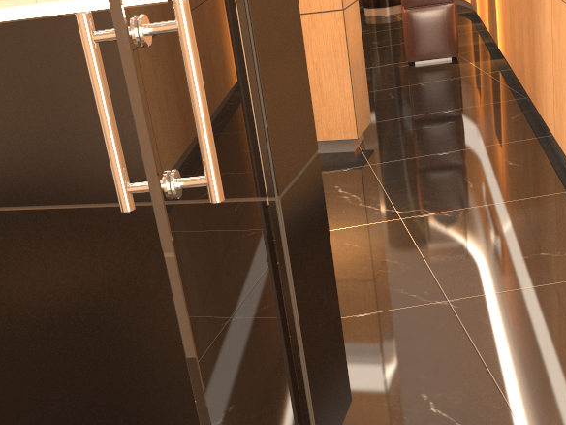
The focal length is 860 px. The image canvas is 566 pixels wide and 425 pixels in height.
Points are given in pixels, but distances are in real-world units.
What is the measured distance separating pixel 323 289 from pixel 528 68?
389 centimetres

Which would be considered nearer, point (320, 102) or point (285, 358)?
point (285, 358)

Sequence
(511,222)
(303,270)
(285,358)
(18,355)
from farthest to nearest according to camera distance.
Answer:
(511,222) > (18,355) > (303,270) > (285,358)

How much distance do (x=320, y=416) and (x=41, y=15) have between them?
4.47 feet

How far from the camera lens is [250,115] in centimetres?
210

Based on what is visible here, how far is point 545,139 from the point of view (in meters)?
5.42

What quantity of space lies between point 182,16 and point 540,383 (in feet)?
6.93

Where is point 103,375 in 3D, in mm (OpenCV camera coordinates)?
(-555, 501, 2628)

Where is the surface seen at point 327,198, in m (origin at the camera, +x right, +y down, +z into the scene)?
(0.25, -0.08, 4.98)

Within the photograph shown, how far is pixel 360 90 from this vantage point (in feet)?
18.8

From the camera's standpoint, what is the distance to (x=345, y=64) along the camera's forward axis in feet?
18.1

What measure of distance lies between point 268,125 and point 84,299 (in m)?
0.82

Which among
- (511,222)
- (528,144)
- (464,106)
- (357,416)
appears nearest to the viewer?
(357,416)

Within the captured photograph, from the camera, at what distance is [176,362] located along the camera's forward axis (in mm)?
2524

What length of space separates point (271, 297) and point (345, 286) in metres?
1.73

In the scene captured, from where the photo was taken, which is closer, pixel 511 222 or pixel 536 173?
pixel 511 222

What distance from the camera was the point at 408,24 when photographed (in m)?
7.93

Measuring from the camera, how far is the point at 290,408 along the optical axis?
2.25m

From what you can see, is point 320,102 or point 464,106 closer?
point 320,102

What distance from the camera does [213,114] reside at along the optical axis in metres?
1.71

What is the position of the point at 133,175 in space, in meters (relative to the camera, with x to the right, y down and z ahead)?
(-0.40, -0.10, 2.33)

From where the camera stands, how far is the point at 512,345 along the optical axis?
3163 mm

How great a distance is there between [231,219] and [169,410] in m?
1.05
